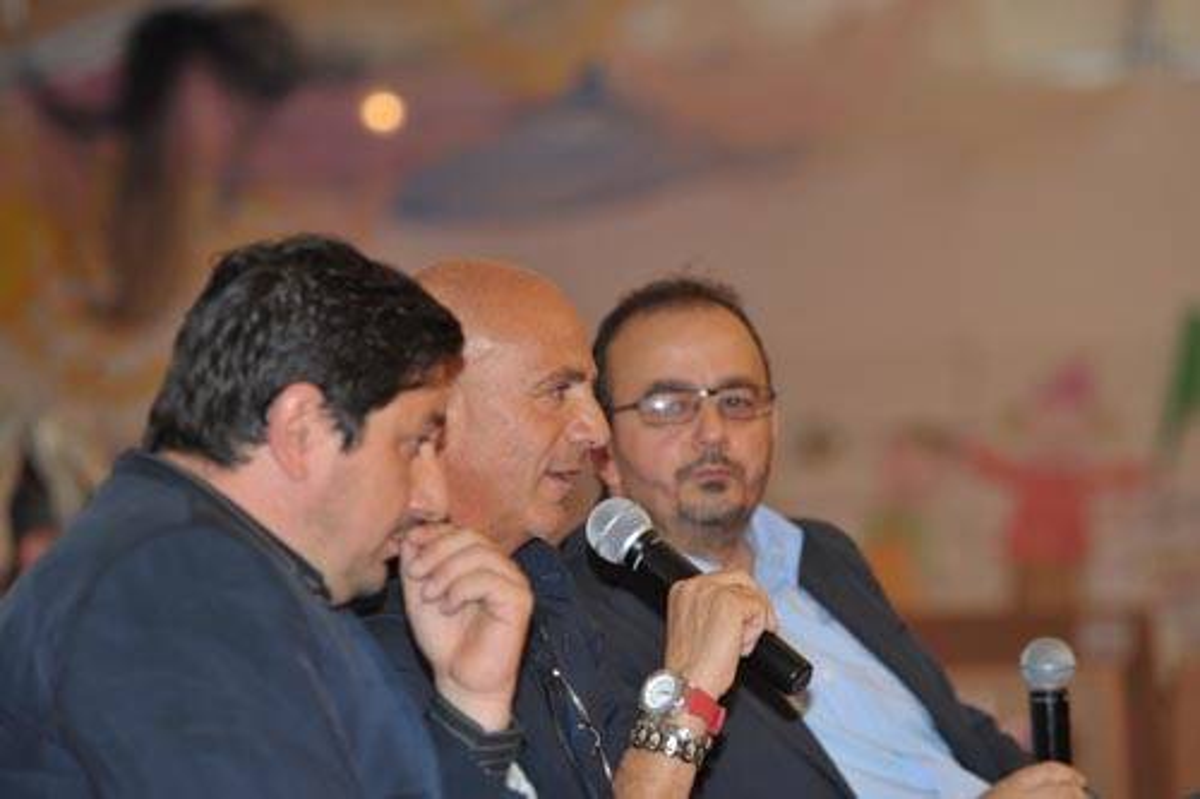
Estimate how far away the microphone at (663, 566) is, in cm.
583.0
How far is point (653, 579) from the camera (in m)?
5.804
